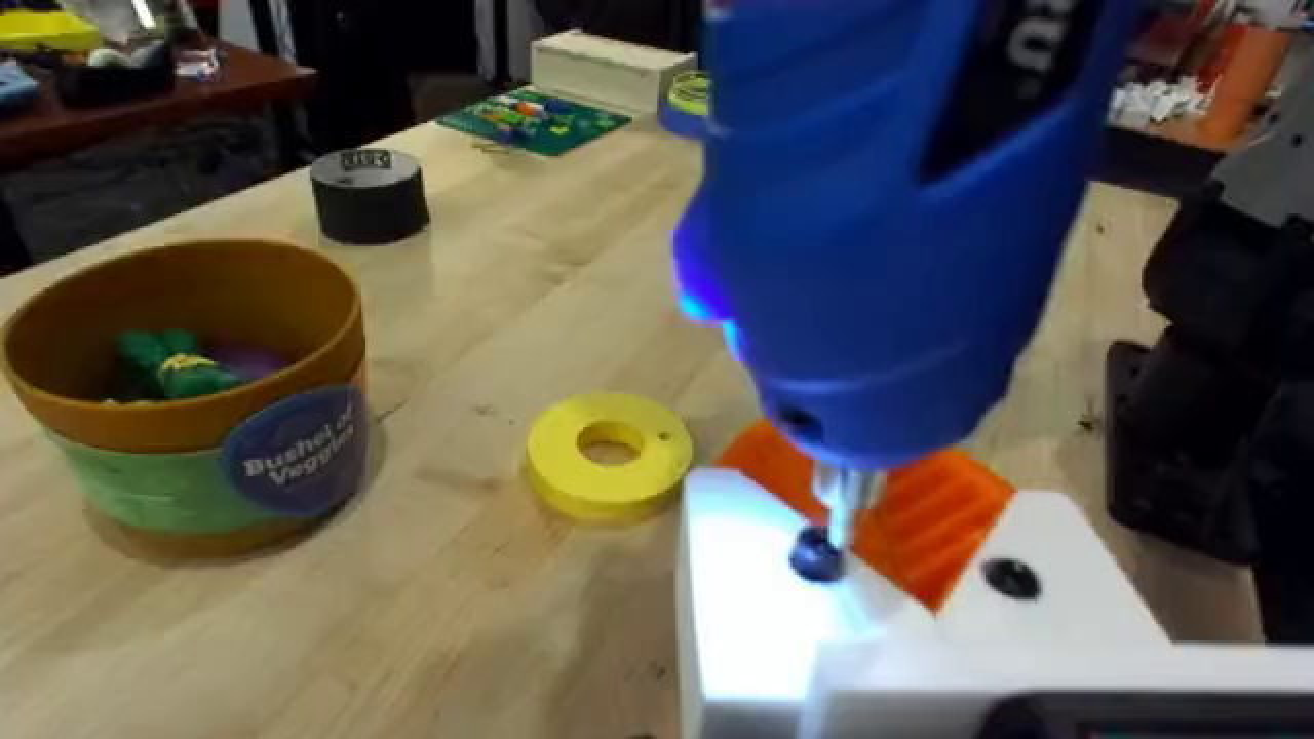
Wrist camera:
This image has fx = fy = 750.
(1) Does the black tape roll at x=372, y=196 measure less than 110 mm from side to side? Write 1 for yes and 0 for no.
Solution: 1
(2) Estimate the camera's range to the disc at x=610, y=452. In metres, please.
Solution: That's 0.414 m.
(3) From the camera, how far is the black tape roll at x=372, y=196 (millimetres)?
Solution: Looks like 570 mm.
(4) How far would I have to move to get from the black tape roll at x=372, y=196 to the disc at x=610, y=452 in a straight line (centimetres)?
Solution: Somewhere around 30.5 cm.
